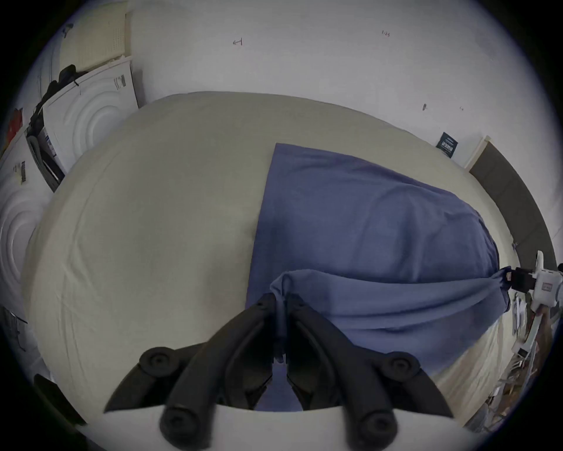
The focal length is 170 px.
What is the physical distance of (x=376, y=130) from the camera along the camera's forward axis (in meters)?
0.466

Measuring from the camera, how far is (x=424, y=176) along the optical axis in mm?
326

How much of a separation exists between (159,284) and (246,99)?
0.659 m

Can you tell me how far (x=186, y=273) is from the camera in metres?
0.142

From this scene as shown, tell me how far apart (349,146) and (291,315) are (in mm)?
366

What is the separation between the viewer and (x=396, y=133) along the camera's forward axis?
1.692ft

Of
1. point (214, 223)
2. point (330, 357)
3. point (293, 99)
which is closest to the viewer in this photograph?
point (330, 357)

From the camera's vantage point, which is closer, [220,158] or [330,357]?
[330,357]

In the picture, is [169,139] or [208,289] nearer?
[208,289]

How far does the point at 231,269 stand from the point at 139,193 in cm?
20.0

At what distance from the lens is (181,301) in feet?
0.415

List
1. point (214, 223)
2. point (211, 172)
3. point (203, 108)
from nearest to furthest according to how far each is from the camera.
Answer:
point (214, 223) < point (211, 172) < point (203, 108)

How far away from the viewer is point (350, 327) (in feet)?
0.454

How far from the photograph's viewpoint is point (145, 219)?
170 millimetres

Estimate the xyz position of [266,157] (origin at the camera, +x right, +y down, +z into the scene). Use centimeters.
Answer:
(-2.5, -11.3, 25.9)

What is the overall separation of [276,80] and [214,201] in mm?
760

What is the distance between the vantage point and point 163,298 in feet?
0.409

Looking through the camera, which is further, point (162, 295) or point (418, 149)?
point (418, 149)

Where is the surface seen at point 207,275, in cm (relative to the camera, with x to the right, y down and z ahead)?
(-7.1, 4.7, 14.4)

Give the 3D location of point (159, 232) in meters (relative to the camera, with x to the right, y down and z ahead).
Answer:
(-0.146, 0.007, 0.163)

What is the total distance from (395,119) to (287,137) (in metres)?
0.775

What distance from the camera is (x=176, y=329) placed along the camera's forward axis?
111mm

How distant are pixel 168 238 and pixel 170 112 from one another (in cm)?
55.3
